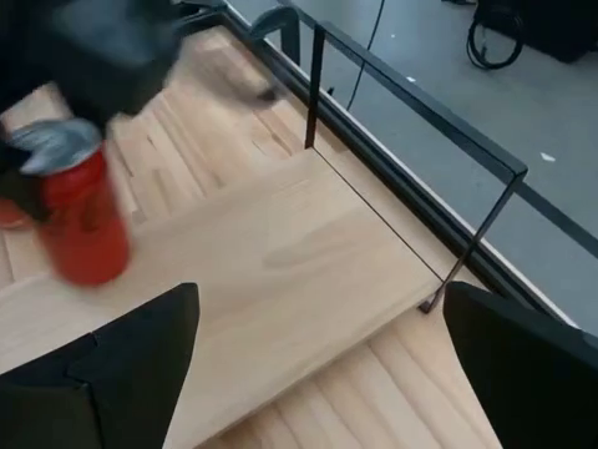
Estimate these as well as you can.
side shift to align with the red canned beverage at (82, 232) = 0.154 metres left
gripper approach offset of the red canned beverage at (82, 232) = 0.166 metres
